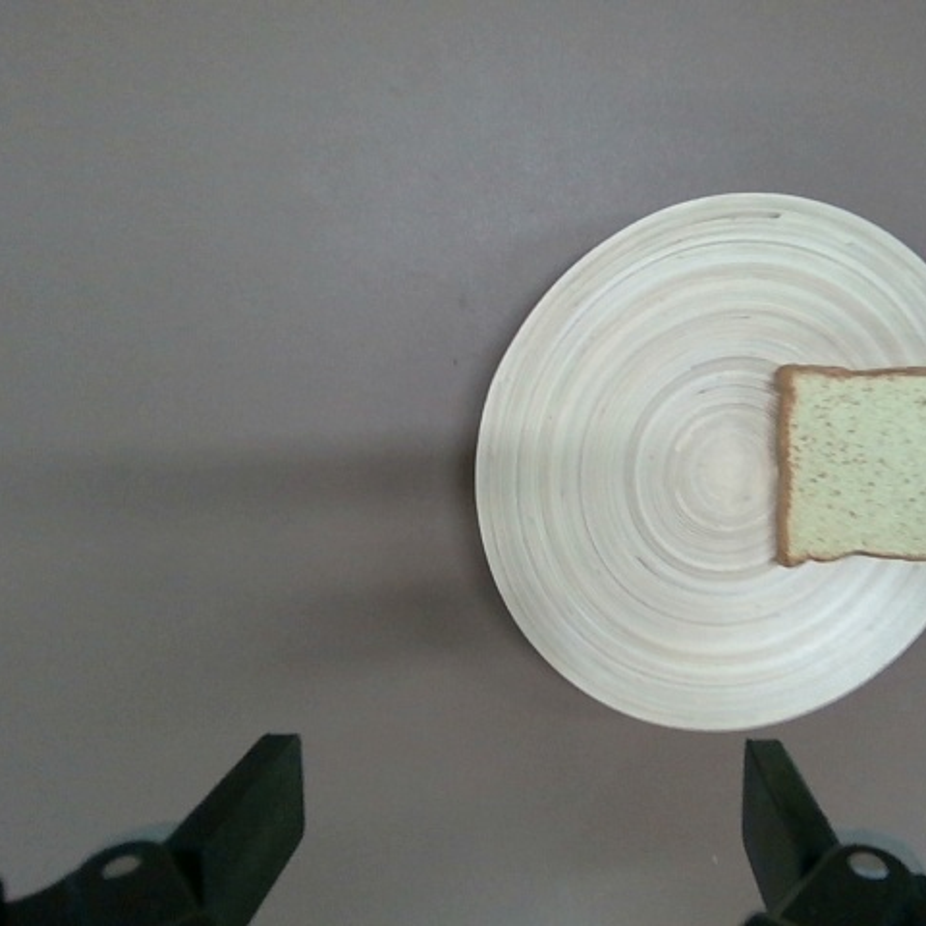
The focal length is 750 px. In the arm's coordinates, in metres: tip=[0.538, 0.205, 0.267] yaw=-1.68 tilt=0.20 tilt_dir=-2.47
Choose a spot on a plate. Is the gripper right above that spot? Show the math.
Plate: pixel (629, 467)
Going straight down, the gripper lands at: (489, 494)
Gap right in the picture ≈ 0.080 m
Gap up in the picture ≈ 0.004 m
Picture right, in the arm's axes = (cos(yaw), sin(yaw)) = (cos(-1.68), sin(-1.68)) = (-0.109, -0.994)
Picture up, in the arm's axes = (-sin(yaw), cos(yaw)) = (0.994, -0.109)
Move = gap right × picture right + gap up × picture up = 0.080 × (-0.109, -0.994) + 0.004 × (0.994, -0.109) = (-0.005, -0.080) m
Goal = tip + move = (0.538, 0.205) + (-0.005, -0.080) = (0.533, 0.125) m
Distance to move = √((-0.005)² + (-0.080)²) = 0.080 m
Lined up (within 0.02 m)? 0.080 ≥ 0.02, so no
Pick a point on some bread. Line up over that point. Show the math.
Bread: pixel (917, 462)
Going straight down, the gripper lands at: (489, 494)
Gap right in the picture ≈ 0.236 m
Gap up in the picture ≈ 0.006 m
Picture right, in the arm's axes = (cos(yaw), sin(yaw)) = (cos(-1.68), sin(-1.68)) = (-0.109, -0.994)
Picture up, in the arm's axes = (-sin(yaw), cos(yaw)) = (0.994, -0.109)
Move = gap right × picture right + gap up × picture up = 0.236 × (-0.109, -0.994) + 0.006 × (0.994, -0.109) = (-0.020, -0.235) m
Goal = tip + move = (0.538, 0.205) + (-0.020, -0.235) = (0.518, -0.030) m
Distance to move = √((-0.020)² + (-0.235)²) = 0.236 m
Already lined up (within 0.02 m)? 0.236 ≥ 0.02, so no
